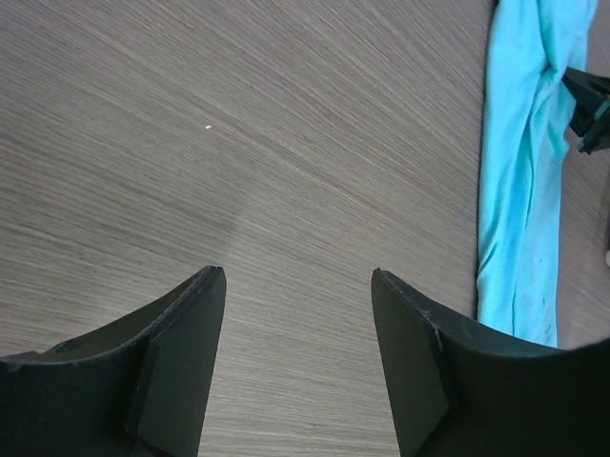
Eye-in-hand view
So how far away from us is pixel (500, 359) in this picture?
A. 3 cm
B. 5 cm
C. 24 cm
D. 11 cm
Answer:
B
So how far away from us is pixel (460, 101) in this picture?
A. 299 cm
B. 150 cm
C. 75 cm
D. 38 cm
Answer:
D
So how far away from us is pixel (270, 211) in this picture?
A. 13 cm
B. 6 cm
C. 27 cm
D. 56 cm
Answer:
C
So how far away from us is pixel (284, 149) in this picture?
A. 208 cm
B. 27 cm
C. 106 cm
D. 54 cm
Answer:
B
